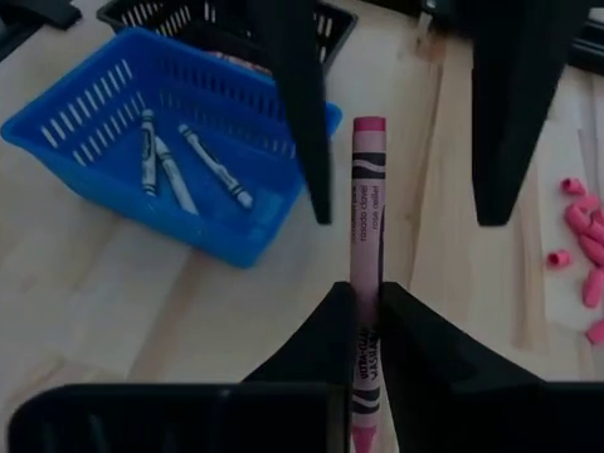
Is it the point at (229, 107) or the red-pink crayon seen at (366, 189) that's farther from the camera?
Between the point at (229, 107) and the red-pink crayon seen at (366, 189), the object deeper in the scene is the point at (229, 107).
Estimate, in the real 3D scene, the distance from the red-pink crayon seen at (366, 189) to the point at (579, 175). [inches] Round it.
The segment joining the red-pink crayon seen at (366, 189) and the point at (579, 175) has a length of 13 in.
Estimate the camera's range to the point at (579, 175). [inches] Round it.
From the lens, the point at (579, 175) is about 13 in away.
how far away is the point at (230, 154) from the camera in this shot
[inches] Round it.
The distance from the camera to the point at (230, 154) is 12 in.
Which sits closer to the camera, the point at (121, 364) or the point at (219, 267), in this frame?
Of the point at (121, 364) and the point at (219, 267), the camera is closer to the point at (121, 364).
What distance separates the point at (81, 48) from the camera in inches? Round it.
The camera is separated from the point at (81, 48) by 13 in.
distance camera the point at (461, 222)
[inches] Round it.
The depth of the point at (461, 222) is 11 in.
